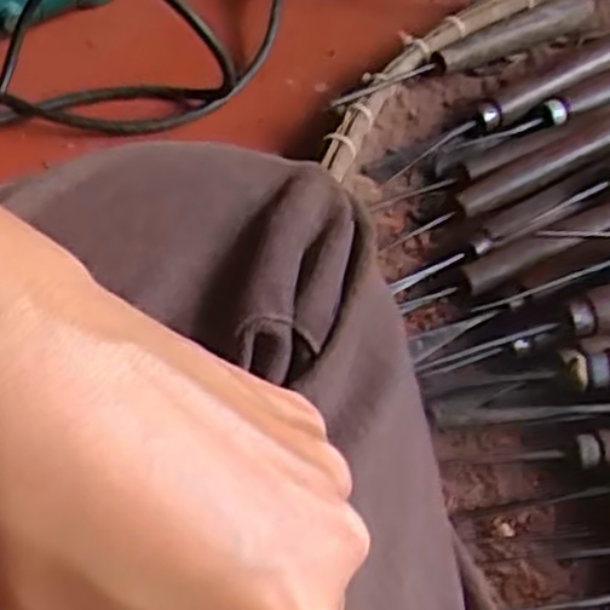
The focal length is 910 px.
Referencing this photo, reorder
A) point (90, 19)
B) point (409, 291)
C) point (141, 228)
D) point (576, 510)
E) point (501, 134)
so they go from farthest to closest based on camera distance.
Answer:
point (90, 19) → point (501, 134) → point (409, 291) → point (576, 510) → point (141, 228)

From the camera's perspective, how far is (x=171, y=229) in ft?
0.902

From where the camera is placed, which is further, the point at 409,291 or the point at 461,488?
the point at 409,291

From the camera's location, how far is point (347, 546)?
0.627ft

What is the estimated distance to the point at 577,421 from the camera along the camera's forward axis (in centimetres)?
36.9

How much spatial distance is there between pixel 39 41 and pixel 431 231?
28.0cm

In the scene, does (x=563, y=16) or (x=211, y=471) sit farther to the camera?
(x=563, y=16)

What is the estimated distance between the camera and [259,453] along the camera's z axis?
0.190 metres

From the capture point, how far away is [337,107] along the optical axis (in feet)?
1.579

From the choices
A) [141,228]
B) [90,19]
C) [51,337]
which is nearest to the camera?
[51,337]

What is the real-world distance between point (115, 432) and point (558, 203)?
0.322 metres

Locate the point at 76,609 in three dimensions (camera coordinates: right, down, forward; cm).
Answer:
(-4.6, 6.1, 17.7)

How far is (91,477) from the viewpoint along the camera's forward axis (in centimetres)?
17.1

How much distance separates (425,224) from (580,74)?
0.139m

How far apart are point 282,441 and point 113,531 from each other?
0.043 meters

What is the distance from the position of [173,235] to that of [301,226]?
0.039 metres

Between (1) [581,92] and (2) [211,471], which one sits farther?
(1) [581,92]

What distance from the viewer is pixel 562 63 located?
52.6 centimetres

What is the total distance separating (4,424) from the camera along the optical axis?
0.168m

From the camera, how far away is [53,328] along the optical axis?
17.5 centimetres

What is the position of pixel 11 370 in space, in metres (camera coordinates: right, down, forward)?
(-0.056, 0.013, 0.169)

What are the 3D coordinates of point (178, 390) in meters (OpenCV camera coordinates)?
(-0.026, 0.018, 0.185)
